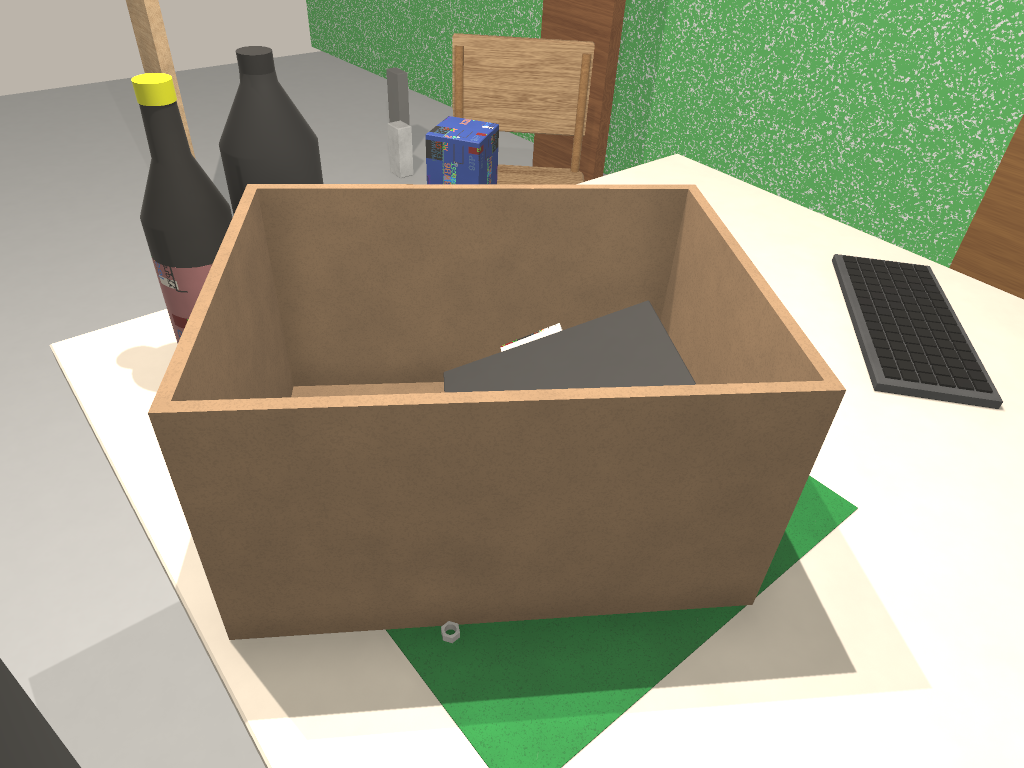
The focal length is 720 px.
The depth of the keyboard seen at (911, 333) minus the depth of the nut seen at (448, 627) comes out to 0.321 meters.
The depth of the spot at pixel (769, 88) minus the depth of the spot at pixel (571, 566) comes out to 2.232 meters.
The depth of the spot at pixel (151, 598) minus the depth of the spot at pixel (186, 568) comes out to 0.991 meters.
From the lens, the spot at pixel (330, 320) is about 0.703 meters away.
Measured from the camera, the spot at pixel (667, 540) is 0.505 meters away.
The range from the camera to the spot at pixel (936, 294) is 0.934 meters.
The distance separating the spot at pixel (186, 568) and the nut seen at (448, 627) is roughly 0.218 meters.
